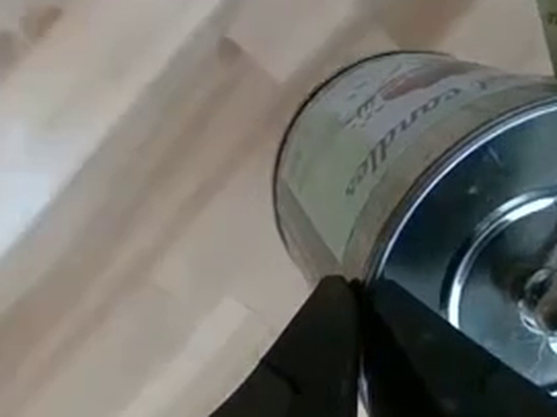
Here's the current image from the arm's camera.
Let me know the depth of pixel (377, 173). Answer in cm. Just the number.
11.4
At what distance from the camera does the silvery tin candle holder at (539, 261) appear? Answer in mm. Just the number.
113
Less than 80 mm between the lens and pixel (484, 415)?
yes
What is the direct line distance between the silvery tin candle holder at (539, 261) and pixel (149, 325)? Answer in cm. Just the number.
23.2
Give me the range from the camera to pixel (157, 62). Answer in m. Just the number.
0.288
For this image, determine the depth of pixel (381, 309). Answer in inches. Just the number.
3.6
